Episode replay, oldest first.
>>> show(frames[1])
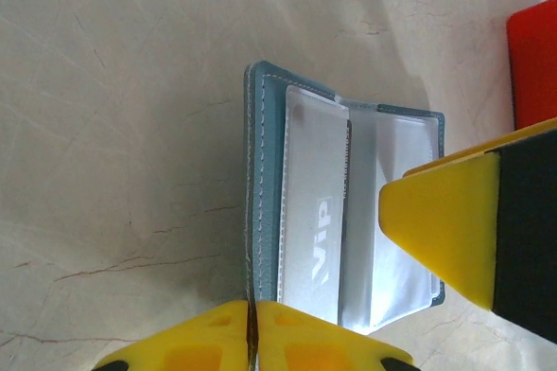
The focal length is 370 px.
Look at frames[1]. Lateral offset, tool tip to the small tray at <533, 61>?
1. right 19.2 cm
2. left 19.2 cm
1
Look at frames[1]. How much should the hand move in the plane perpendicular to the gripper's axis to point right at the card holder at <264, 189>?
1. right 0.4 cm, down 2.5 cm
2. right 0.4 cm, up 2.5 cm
2
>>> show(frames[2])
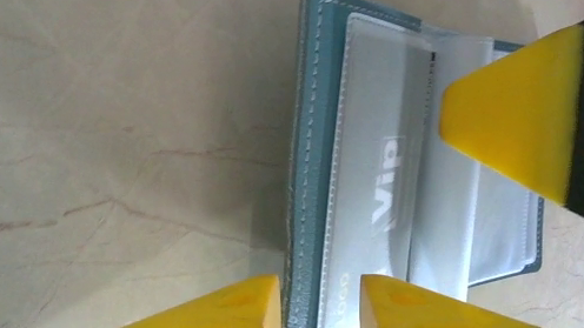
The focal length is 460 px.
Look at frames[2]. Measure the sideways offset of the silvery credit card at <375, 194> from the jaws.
Right 1.7 cm.
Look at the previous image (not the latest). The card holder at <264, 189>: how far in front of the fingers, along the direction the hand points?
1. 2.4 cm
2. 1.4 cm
1
